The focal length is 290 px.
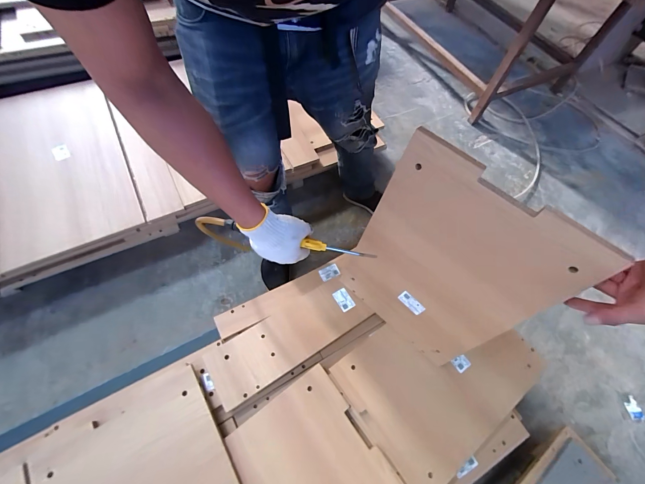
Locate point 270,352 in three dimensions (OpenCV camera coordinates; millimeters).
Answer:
(-128, 272, 722)

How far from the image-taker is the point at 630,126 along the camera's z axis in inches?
56.90

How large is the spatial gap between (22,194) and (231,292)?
2.268 feet

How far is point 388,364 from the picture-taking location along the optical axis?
29.11 inches

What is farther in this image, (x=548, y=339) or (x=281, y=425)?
(x=548, y=339)

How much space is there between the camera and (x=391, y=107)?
149.7 cm

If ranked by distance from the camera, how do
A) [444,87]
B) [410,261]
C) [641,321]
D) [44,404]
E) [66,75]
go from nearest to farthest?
[641,321], [410,261], [44,404], [66,75], [444,87]

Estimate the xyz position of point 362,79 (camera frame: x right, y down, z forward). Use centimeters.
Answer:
(8.9, -36.5, 66.8)

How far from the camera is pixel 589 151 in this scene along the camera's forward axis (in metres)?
1.39

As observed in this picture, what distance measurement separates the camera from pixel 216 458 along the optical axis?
60.4 centimetres

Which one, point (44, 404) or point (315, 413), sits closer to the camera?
point (315, 413)

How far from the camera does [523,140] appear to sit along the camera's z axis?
144.3 centimetres

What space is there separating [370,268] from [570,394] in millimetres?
798

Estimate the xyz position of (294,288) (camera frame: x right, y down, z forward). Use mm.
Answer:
(-81, 134, 850)

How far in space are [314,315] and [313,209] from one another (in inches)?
20.29

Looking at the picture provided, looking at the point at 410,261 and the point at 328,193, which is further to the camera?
the point at 328,193

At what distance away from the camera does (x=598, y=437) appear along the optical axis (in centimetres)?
85.3

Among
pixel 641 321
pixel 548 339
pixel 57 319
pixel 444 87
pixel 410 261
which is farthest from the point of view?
pixel 444 87

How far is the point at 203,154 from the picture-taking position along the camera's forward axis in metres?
0.41

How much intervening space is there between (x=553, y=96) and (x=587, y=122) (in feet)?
0.78

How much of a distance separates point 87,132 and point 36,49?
0.54 metres

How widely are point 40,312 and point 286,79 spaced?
1006mm

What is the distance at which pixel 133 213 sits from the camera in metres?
0.87
